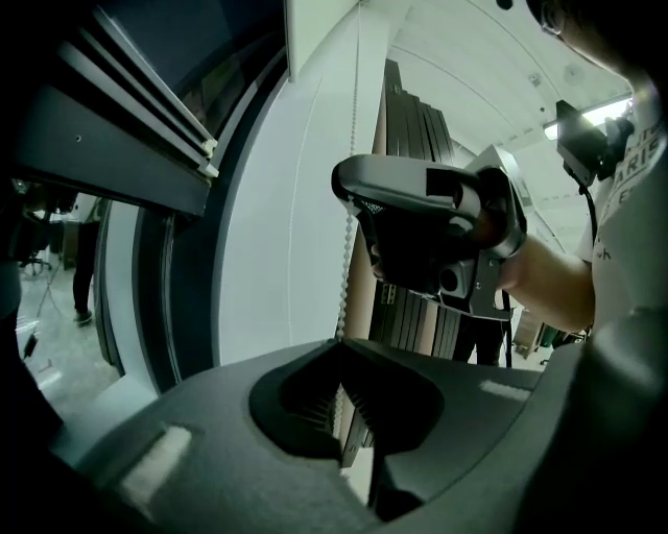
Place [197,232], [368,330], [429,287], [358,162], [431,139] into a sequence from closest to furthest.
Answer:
[358,162], [429,287], [197,232], [368,330], [431,139]

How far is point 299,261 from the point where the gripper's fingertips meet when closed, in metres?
0.201

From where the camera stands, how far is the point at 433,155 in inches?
18.97

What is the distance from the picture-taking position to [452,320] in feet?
1.655

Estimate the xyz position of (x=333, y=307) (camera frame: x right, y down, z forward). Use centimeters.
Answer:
(-0.6, 8.4, 30.2)

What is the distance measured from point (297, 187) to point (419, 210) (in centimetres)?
25.0

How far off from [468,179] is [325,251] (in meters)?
0.242

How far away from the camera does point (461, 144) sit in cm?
140.0

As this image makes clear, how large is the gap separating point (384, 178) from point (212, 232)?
0.290 meters

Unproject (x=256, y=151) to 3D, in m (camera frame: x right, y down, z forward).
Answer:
(-0.161, -0.228, 0.257)

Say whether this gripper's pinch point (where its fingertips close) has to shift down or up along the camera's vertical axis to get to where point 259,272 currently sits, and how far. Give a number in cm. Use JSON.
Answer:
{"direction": "up", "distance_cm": 3.8}

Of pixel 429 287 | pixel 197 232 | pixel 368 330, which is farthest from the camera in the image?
pixel 368 330

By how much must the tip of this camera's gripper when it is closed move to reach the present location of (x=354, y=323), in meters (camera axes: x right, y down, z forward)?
(0.037, 0.093, 0.263)

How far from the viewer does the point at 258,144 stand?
0.257 metres

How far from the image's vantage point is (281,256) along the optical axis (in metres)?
0.280

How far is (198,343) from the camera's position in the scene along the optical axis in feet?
0.800

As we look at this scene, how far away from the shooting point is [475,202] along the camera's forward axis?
7.7 centimetres

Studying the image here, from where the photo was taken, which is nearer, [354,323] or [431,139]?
[354,323]

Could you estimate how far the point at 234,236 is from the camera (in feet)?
0.866

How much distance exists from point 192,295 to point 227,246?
0.391 ft

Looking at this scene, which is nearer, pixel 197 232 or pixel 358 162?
pixel 358 162

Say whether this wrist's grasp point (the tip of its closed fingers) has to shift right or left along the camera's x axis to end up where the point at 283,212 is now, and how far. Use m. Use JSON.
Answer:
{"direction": "left", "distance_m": 0.106}

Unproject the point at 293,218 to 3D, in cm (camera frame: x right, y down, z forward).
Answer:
(-7.8, -8.5, 27.9)

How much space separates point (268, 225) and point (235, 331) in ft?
0.724

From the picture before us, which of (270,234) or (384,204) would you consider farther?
(270,234)

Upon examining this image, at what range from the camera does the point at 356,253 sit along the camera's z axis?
35.6 cm

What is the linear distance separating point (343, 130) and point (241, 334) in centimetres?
47.7
